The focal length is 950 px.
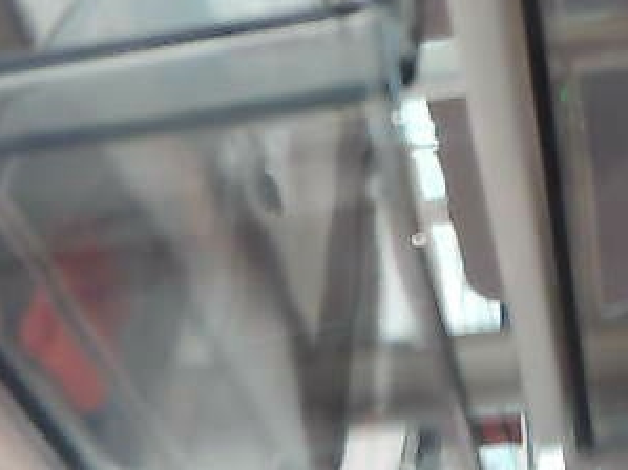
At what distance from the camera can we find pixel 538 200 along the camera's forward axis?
14.2 cm

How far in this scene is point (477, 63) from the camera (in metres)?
0.13

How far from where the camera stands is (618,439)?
17.3 centimetres

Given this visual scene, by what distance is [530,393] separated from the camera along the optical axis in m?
0.16

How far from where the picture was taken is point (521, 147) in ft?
0.45

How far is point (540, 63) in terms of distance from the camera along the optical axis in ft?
0.42

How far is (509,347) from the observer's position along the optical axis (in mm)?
164

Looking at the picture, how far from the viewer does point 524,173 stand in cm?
13.8

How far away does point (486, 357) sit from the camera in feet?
0.54
